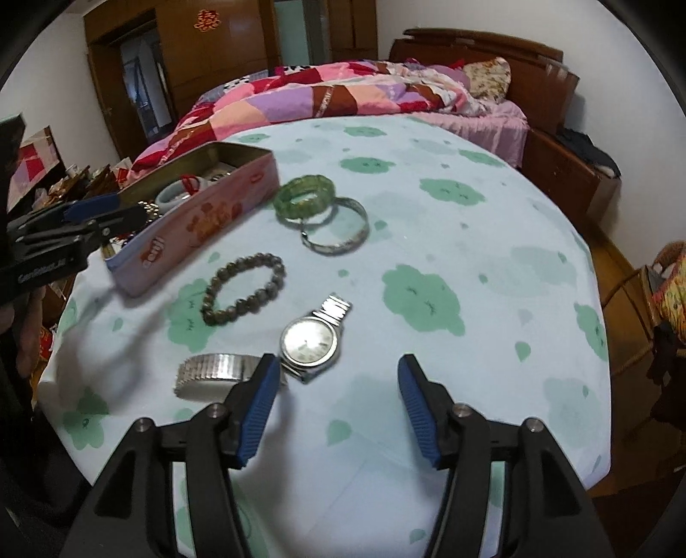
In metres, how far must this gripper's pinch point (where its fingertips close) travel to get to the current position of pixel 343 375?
0.013

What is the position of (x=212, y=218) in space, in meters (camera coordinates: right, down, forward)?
(-0.113, -0.069, 0.218)

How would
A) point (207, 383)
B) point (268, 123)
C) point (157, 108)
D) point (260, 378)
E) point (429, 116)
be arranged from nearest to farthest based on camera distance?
point (260, 378) < point (207, 383) < point (268, 123) < point (429, 116) < point (157, 108)

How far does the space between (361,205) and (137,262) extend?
0.202 metres

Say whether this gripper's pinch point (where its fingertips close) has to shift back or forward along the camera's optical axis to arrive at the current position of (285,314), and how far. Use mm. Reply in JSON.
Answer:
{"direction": "forward", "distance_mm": 39}

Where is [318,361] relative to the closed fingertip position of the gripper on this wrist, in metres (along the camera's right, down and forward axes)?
(-0.010, 0.001, 0.012)

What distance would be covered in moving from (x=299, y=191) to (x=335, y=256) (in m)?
0.105

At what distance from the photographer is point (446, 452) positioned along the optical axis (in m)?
0.061

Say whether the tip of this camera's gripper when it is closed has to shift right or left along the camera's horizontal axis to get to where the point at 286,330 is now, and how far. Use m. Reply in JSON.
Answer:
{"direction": "left", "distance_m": 0.030}

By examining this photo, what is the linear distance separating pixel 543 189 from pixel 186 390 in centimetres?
168.4

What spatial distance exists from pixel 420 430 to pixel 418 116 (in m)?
1.196

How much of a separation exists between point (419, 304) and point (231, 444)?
0.135 metres

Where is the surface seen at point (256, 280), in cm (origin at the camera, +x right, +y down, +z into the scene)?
(-5.8, -0.9, 18.9)

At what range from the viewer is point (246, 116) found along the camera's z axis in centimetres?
75.7

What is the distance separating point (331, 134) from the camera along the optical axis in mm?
358

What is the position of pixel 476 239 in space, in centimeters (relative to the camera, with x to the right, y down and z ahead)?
(11.8, -4.5, 19.5)

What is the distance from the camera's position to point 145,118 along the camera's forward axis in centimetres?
263.8

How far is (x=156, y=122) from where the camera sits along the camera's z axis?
9.891 feet

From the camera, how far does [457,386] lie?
123mm

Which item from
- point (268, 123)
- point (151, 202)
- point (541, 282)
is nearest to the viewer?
point (541, 282)

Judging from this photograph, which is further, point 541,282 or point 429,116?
point 429,116

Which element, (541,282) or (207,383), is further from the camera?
(541,282)

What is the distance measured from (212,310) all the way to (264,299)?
40mm

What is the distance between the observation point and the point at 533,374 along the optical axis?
116 mm

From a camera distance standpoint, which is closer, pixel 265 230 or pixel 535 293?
pixel 535 293

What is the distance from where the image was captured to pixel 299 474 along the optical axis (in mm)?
101

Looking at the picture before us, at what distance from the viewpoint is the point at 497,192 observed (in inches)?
9.24
